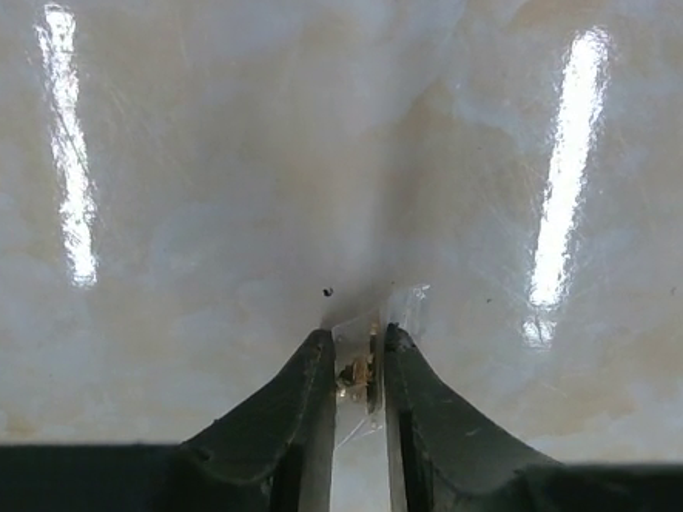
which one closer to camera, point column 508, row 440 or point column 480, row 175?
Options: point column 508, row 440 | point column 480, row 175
point column 508, row 440
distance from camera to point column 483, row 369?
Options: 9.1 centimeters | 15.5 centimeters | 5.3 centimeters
15.5 centimeters
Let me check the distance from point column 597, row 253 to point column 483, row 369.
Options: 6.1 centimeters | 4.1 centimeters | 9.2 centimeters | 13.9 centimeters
4.1 centimeters
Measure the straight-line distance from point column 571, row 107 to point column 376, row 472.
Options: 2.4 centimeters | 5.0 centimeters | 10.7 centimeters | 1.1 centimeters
10.7 centimeters
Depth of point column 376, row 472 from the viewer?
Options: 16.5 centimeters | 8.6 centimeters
16.5 centimeters
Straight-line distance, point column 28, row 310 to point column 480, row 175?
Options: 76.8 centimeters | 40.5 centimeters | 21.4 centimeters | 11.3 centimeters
11.3 centimeters
